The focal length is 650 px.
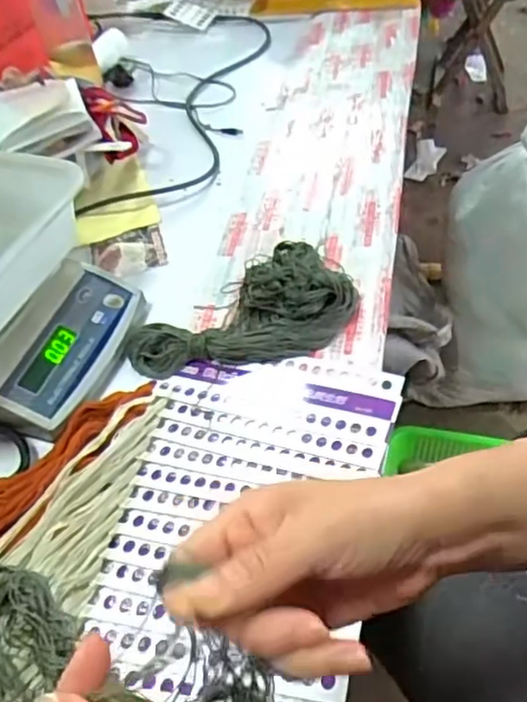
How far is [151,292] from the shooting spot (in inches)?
28.33

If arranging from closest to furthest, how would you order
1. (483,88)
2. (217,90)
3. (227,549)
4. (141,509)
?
(227,549)
(141,509)
(217,90)
(483,88)

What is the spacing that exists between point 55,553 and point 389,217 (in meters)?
0.517

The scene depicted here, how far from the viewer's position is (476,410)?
4.316 feet

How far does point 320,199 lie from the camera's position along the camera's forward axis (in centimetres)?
80.6

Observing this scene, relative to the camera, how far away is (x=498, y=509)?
0.295 m

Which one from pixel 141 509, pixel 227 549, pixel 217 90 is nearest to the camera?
pixel 227 549

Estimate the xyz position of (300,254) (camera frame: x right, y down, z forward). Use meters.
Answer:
(0.039, -0.101, 0.686)

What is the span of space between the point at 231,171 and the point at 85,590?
0.575 meters

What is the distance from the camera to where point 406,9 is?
1.172m

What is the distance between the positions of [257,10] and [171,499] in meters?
0.996

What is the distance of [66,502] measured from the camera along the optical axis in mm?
520

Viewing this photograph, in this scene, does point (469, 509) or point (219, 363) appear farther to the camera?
point (219, 363)

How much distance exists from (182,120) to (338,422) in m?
0.604

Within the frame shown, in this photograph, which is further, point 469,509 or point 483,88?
point 483,88

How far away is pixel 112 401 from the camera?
0.597 m

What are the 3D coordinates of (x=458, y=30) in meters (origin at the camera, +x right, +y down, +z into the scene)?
(0.758, -1.239, 2.569)

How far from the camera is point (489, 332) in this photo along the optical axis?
3.807 ft

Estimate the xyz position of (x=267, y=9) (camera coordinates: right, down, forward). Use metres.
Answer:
(0.008, -0.612, 1.197)

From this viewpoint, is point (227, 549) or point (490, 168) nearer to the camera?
point (227, 549)

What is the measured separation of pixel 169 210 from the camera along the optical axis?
82.1 centimetres

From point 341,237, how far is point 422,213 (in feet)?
3.776

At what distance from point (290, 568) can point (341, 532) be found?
0.082 ft
